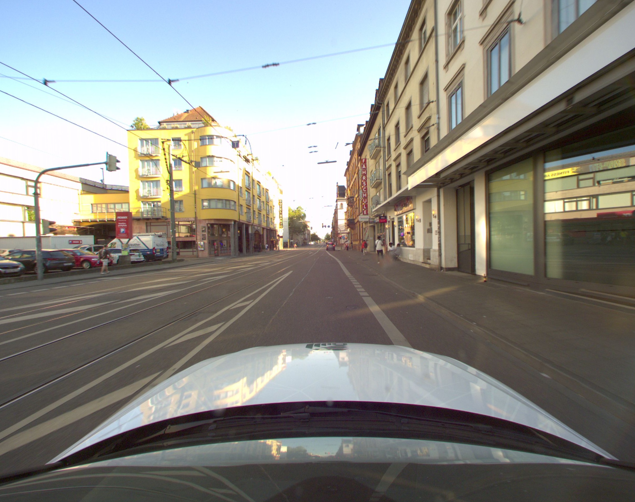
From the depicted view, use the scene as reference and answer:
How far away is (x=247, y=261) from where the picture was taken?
80.9 ft

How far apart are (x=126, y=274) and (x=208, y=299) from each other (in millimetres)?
12809

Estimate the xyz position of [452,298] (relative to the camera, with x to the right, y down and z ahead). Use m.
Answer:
(3.38, 1.18, 6.29)

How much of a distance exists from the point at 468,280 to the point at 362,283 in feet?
11.9

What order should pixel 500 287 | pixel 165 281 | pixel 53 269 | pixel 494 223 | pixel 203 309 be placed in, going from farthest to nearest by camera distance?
pixel 53 269, pixel 165 281, pixel 494 223, pixel 500 287, pixel 203 309

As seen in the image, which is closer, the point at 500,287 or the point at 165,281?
the point at 500,287

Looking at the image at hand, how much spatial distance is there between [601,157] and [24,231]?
46.7 m

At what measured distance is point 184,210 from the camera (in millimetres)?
33607

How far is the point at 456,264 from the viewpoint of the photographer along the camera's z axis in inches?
431

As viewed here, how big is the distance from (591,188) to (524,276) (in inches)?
134

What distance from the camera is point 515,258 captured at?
6.84 metres

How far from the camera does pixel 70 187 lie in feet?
112

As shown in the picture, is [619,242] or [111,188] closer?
[619,242]

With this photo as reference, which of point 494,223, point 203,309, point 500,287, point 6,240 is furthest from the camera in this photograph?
point 6,240

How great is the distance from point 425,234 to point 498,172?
4712mm

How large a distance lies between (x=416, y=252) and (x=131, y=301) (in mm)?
13041

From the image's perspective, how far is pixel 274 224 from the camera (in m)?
64.3

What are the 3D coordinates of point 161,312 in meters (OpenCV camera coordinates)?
(-3.71, 1.44, 6.15)

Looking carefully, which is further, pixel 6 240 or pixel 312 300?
pixel 6 240

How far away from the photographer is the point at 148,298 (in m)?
7.82

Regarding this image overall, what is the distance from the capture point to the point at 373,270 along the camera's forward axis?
14089 millimetres

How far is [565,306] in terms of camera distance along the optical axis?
15.7ft

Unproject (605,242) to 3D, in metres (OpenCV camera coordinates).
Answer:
(5.71, -0.17, 4.89)
